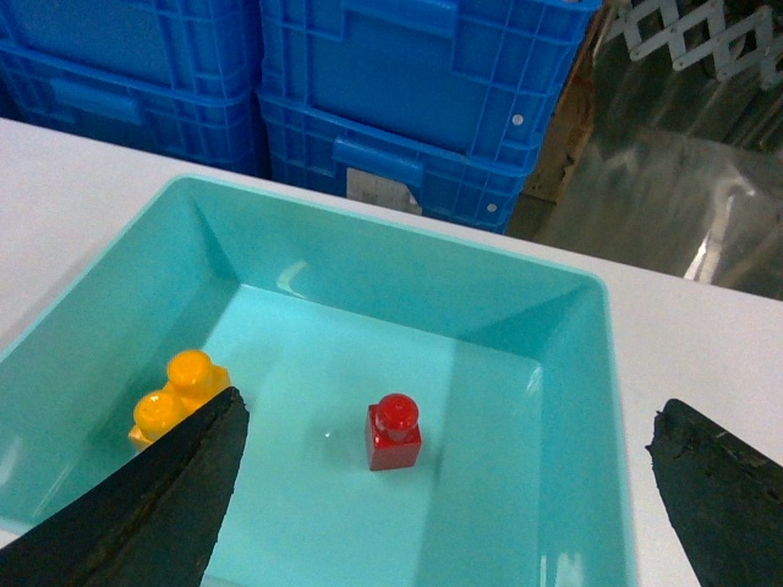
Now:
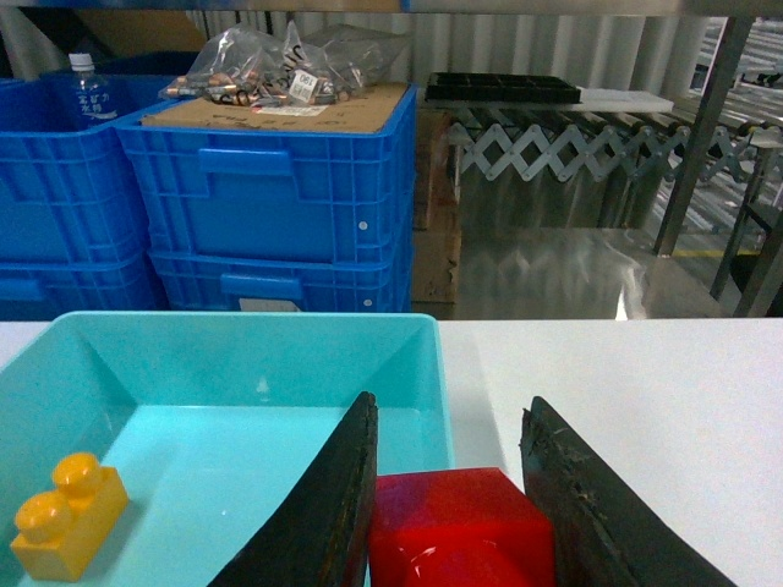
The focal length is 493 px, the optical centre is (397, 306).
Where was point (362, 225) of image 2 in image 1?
[517, 119]
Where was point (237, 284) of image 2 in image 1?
[352, 154]
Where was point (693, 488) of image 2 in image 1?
out of view
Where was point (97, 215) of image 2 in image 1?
[209, 37]
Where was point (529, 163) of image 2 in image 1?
[689, 48]
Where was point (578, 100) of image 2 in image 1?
out of view
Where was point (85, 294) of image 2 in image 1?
[184, 126]
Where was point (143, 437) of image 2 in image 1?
[246, 323]
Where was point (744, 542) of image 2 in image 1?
out of view
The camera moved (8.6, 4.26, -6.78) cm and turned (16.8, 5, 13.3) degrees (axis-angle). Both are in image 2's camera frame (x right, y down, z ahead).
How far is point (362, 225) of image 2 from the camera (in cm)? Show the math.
Same point in image 1: (517, 119)
Lens distortion: small
With the camera's turn undone = (517, 119) rotated by (-16.8, -5, -13.3) degrees = (440, 257)
Disparity in x = 440 - 362 = 78 px
Pixels from centre = 440 - 397 = 43 px
Depth = (focal length * move right - pixels from centre * move ahead) / disparity = (493 * 8.6 - 43 * (-6.78)) / 78 = (4239.8 - (-291.54)) / 78 = 4531.34 / 78 = 58.1 cm
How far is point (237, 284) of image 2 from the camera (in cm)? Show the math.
Same point in image 1: (352, 154)
Lens distortion: small
With the camera's turn undone = (352, 154) rotated by (-16.8, -5, -13.3) degrees = (294, 320)
Disparity in x = 294 - 237 = 57 px
Pixels from centre = 294 - 397 = -103 px
Depth = (focal length * move right - pixels from centre * move ahead) / disparity = (493 * 8.6 - (-103) * (-6.78)) / 57 = (4239.8 - 698.34) / 57 = 3541.46 / 57 = 62.1 cm
